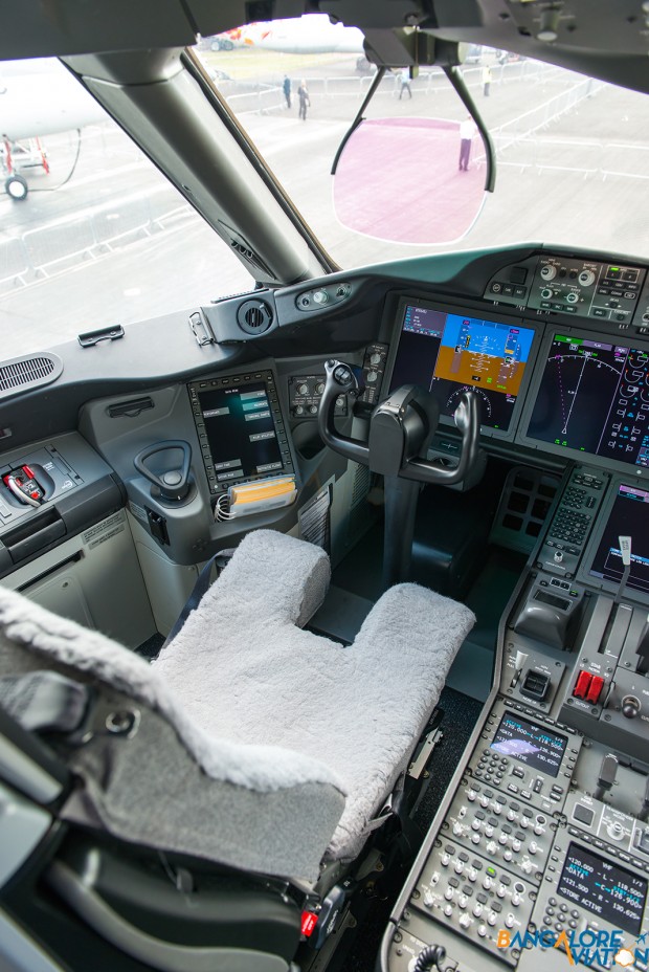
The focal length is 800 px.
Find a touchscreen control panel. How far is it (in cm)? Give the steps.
Pixel: (240, 428)
Edges: (228, 376), (250, 481)
Apparent span = sqrt((250 - 228)^2 + (481 - 376)^2) = 107 px
True span ≈ 26.1 cm
Distance = focal length * true span / apparent span = 800 * 26.1 / 107 = 195.1 cm
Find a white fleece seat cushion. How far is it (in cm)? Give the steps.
Pixel: (313, 671)
Edges: (194, 612), (423, 725)
Apparent span = sqrt((423 - 194)^2 + (725 - 612)^2) = 255 px
True span ≈ 45.1 cm
Distance = focal length * true span / apparent span = 800 * 45.1 / 255 = 141.5 cm
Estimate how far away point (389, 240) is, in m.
1.965
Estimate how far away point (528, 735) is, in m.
1.497
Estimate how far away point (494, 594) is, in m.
2.131
